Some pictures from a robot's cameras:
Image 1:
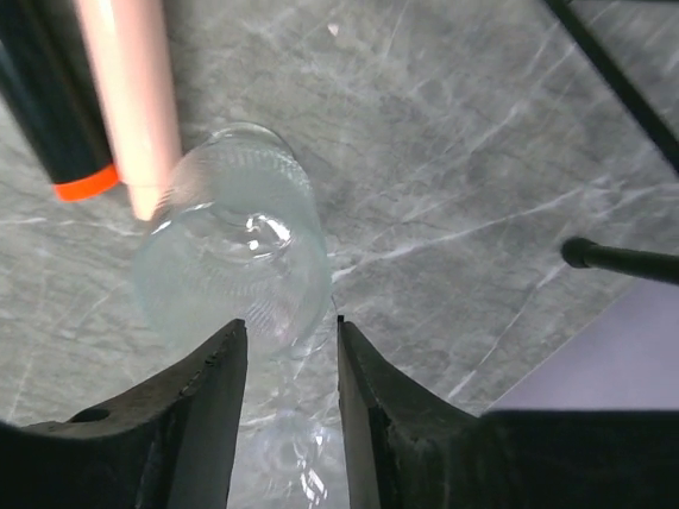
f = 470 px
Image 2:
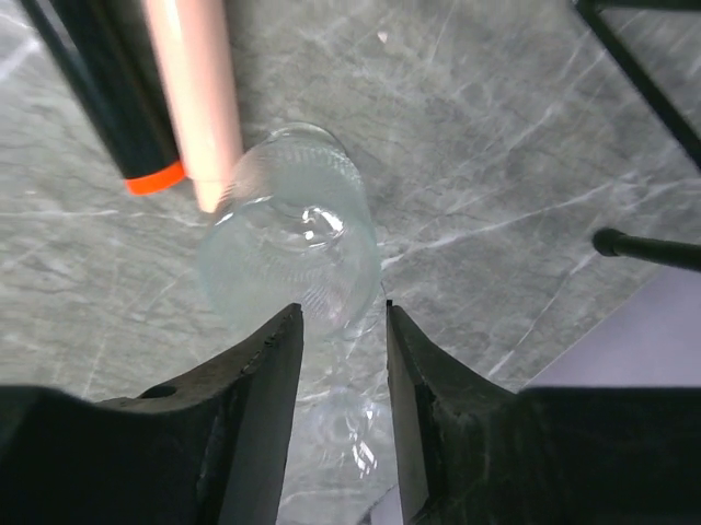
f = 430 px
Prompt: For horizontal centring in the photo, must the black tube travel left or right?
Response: Right

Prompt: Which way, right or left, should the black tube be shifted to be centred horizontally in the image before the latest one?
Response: Right

